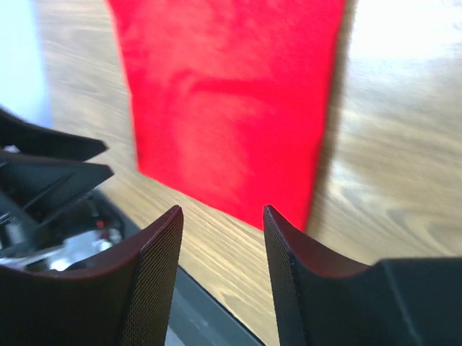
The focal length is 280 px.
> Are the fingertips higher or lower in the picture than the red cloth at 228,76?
Lower
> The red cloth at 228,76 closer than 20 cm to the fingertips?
Yes
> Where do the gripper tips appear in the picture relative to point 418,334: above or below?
Above
